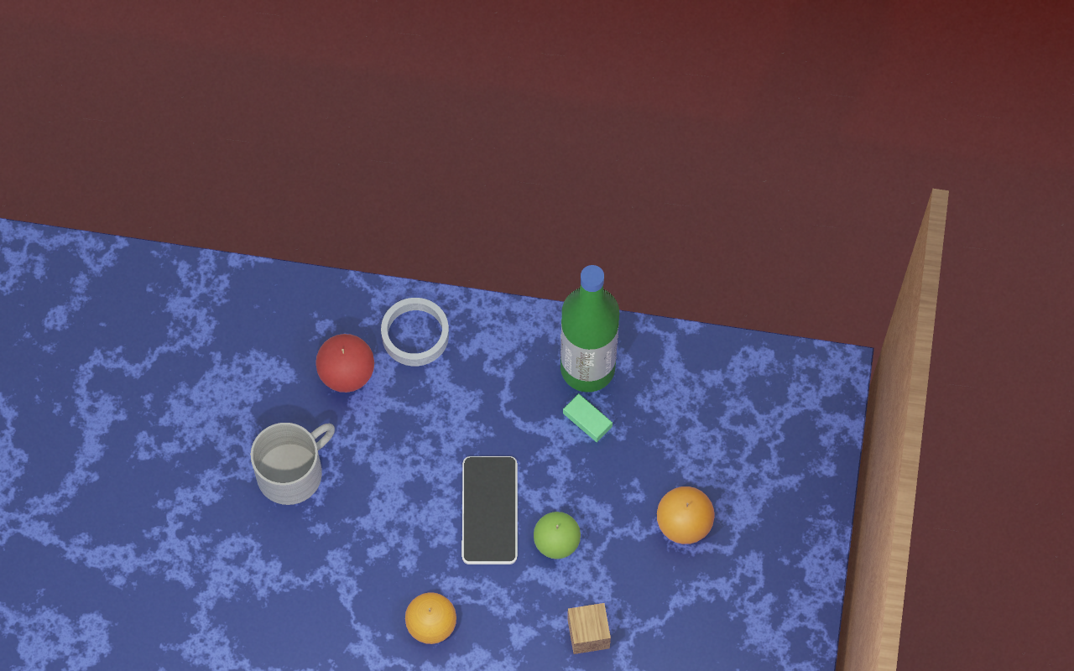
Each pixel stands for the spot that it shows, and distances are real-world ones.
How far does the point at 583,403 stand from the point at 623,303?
3.080 feet

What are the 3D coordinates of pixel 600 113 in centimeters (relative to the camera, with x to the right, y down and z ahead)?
(11.3, -39.5, 456.6)

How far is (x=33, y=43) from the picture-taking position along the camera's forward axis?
4.622 metres

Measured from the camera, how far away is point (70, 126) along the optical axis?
14.945ft

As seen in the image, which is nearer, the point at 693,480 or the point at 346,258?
the point at 693,480

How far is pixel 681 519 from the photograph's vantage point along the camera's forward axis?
3380 mm

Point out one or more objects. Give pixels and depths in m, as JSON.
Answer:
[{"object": "mug", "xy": [289, 461], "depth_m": 3.480}, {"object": "block", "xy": [588, 628], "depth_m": 3.341}]

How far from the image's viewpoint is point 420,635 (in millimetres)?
3340

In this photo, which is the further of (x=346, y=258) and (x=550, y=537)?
(x=346, y=258)

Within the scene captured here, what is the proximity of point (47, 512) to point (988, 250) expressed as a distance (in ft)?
5.917

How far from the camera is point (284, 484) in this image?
11.118ft

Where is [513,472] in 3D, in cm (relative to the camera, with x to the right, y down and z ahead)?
(-3.1, 18.6, 346.9)

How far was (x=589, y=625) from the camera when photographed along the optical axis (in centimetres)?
334.3

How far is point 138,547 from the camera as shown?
11.270 ft

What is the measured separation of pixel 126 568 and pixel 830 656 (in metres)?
0.943

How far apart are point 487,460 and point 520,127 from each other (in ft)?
3.963

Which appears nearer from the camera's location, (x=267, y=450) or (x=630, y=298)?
(x=267, y=450)

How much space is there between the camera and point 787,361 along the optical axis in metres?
3.543
